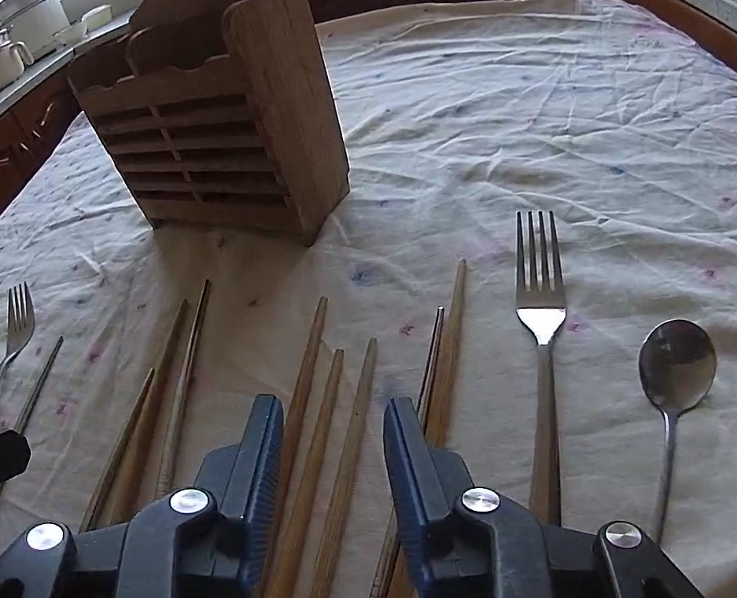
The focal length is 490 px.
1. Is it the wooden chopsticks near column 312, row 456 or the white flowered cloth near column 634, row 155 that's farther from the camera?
the white flowered cloth
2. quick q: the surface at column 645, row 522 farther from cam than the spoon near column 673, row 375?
no
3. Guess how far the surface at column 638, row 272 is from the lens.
About 0.207m from the camera.
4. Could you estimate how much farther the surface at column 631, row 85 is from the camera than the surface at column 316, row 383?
The gap is 0.123m.
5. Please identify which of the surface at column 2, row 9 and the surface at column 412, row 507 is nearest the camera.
The surface at column 412, row 507 is closer to the camera.
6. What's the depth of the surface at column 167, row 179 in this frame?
The surface at column 167, row 179 sits about 0.281m away.
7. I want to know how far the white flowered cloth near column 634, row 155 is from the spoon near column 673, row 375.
About 0.170m, straight-line.
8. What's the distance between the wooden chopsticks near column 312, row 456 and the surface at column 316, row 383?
Straight line: 0.036m.
